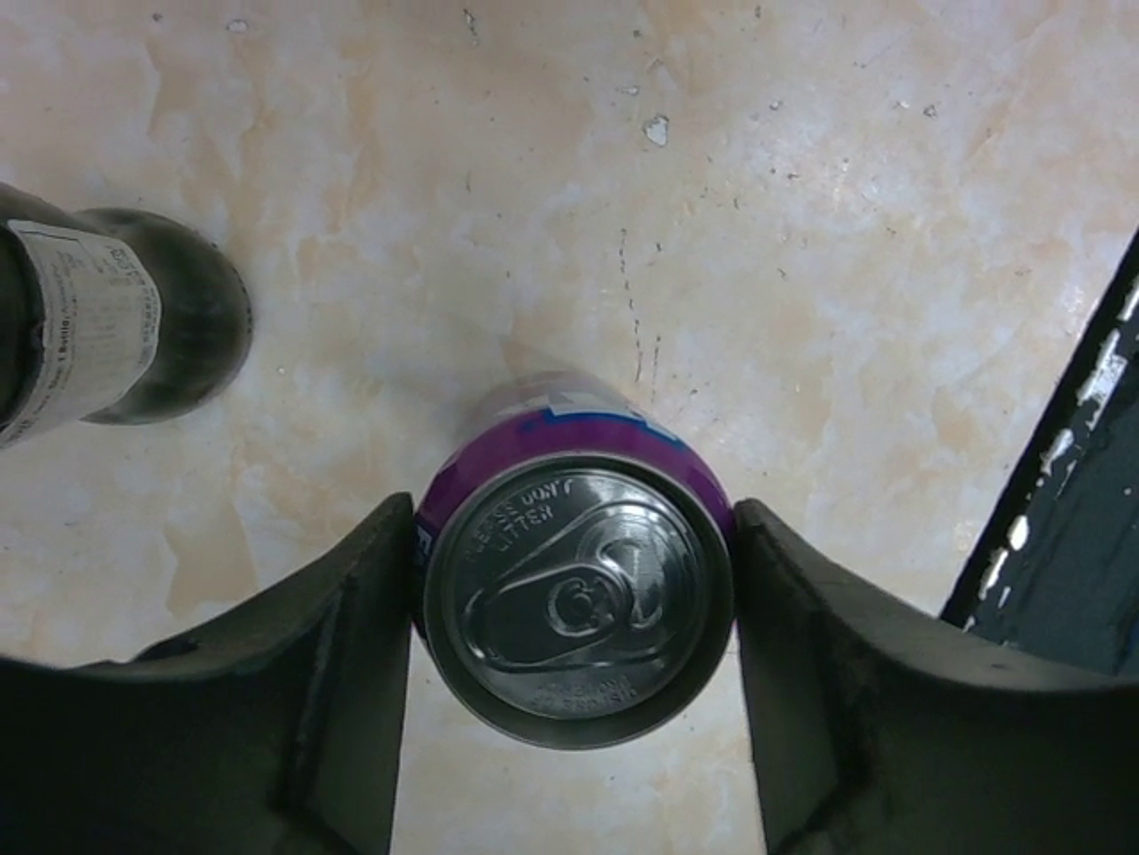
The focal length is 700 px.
Is the purple Fanta can more than 3cm wide, edge to edge?
yes

